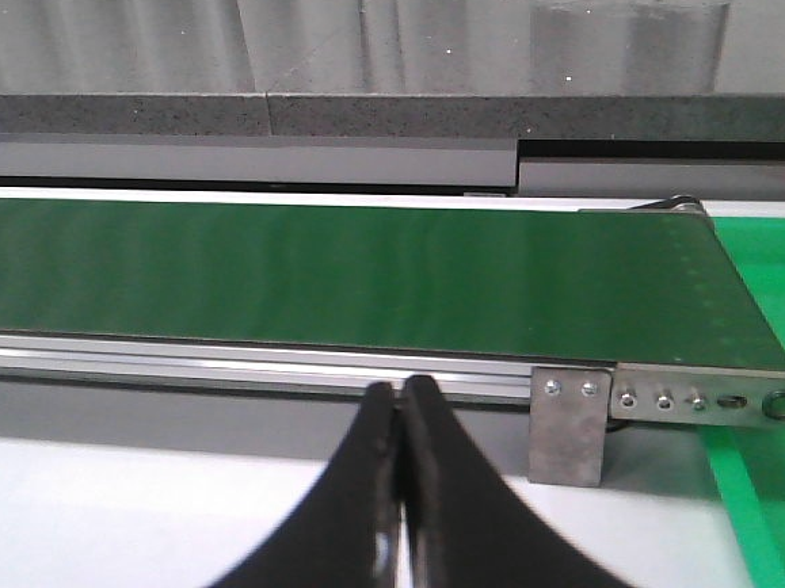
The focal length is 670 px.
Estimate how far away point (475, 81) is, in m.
0.597
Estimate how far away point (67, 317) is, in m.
0.331
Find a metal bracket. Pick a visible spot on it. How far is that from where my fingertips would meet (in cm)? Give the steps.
Where the fingertips would meet: at (411, 430), depth ~ 11.7 cm
Metal bracket: at (570, 424), depth ~ 29.9 cm
Forward = object depth - fingertip depth = 29.9 - 11.7 = 18.2 cm
Right of the fingertips ~ 7.5 cm
Down from the fingertips ~ 4.7 cm
Total distance = sqrt(forward**2 + right**2 + down**2) = sqrt(18.2**2 + 7.5**2 + 4.7**2) = 20.2 cm
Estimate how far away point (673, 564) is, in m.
0.280
